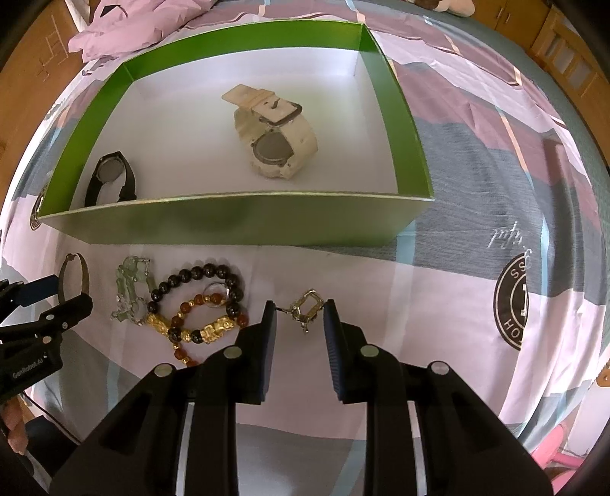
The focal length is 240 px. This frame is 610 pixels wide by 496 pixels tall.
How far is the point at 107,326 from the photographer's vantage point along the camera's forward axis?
0.475 ft

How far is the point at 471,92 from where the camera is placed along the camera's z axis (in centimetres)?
21.9

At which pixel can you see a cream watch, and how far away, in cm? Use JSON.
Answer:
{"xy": [273, 137], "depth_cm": 16.7}

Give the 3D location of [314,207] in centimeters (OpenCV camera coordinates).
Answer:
(0.6, -1.8, 10.1)

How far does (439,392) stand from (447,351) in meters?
0.12

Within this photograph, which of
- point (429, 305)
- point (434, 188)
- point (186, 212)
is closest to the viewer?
point (186, 212)

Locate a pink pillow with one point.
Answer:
(126, 34)

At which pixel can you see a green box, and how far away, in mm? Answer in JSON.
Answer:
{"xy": [228, 217], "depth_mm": 113}

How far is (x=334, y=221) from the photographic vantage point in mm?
117

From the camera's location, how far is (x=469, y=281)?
0.15m

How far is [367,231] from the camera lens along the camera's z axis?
0.13 m

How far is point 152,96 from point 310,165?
246 millimetres

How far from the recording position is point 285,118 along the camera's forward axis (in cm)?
12.3

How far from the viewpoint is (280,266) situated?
15.8 cm

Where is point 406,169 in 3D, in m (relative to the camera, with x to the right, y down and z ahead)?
(0.058, -0.044, 0.116)

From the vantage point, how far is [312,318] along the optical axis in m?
0.15

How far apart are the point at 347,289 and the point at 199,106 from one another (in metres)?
0.23

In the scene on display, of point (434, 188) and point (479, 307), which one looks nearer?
point (479, 307)

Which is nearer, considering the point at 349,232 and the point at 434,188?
the point at 349,232

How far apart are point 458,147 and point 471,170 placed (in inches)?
1.10
